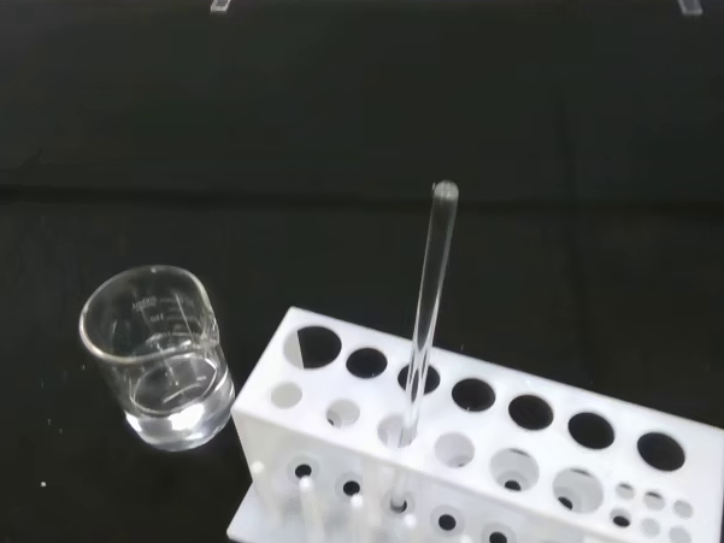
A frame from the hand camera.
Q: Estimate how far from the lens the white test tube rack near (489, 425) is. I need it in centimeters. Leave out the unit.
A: 35.1
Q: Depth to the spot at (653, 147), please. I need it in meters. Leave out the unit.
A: 0.622
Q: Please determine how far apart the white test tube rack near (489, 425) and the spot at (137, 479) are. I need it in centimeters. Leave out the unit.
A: 21.6
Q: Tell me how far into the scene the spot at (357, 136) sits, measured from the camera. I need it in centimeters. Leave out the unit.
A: 64.7
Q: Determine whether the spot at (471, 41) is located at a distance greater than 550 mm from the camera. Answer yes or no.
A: yes
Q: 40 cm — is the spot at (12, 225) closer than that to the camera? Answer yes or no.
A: no
